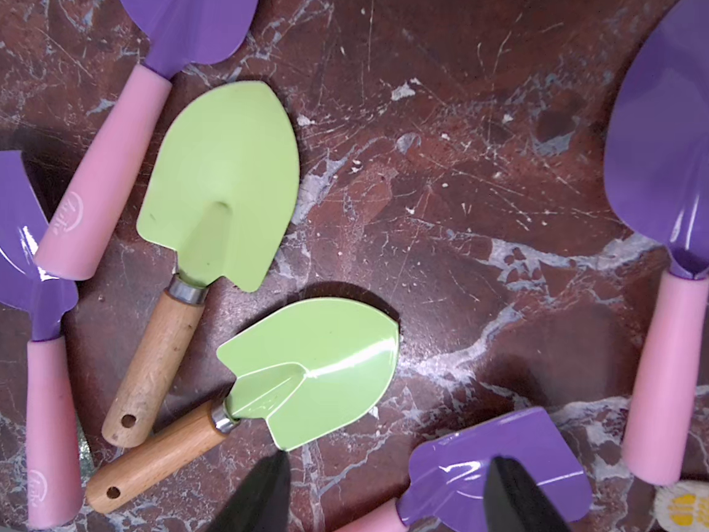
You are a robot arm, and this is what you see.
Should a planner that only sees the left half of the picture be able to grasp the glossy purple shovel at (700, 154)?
No

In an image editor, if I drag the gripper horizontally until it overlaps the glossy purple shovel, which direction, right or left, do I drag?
Right

